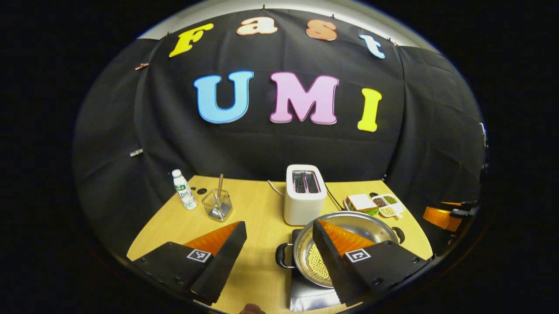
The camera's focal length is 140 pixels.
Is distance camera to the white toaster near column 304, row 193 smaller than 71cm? yep
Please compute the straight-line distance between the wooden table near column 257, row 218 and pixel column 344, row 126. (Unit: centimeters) Roughly 68cm in a straight line.
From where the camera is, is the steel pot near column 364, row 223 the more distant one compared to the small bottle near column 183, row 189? nope
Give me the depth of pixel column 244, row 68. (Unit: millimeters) Approximately 571mm.
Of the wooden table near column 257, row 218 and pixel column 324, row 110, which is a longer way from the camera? Pixel column 324, row 110 is the farther one.
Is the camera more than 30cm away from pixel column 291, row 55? yep
